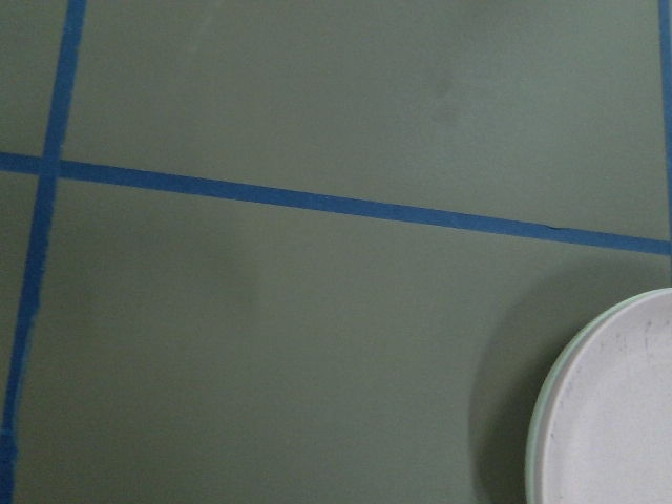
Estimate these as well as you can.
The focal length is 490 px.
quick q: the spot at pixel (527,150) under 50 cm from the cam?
Yes
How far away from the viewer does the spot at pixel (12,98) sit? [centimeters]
About 26.8 cm from the camera.
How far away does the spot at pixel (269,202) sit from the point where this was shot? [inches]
11.4 in from the camera.
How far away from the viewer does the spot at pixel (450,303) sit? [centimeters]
About 30.0 cm.
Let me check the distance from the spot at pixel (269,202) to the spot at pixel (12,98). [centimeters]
Estimated: 15.1 cm.
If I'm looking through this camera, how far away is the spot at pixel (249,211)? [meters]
The spot at pixel (249,211) sits about 0.285 m away.
